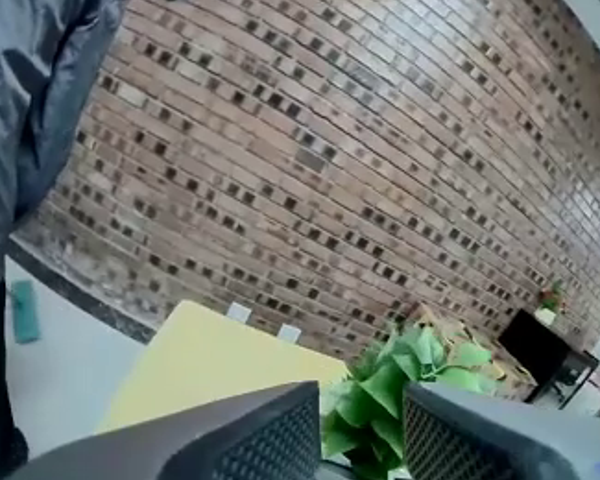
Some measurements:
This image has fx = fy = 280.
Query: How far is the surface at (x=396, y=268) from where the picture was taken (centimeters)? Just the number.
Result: 117.5
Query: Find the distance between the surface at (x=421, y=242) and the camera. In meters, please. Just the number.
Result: 1.133
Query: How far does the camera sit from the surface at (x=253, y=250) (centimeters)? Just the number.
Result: 117.3
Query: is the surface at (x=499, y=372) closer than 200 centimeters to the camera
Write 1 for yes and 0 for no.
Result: 1
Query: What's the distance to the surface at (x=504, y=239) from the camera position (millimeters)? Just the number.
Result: 1105
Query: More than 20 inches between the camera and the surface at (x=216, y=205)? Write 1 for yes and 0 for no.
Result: 1
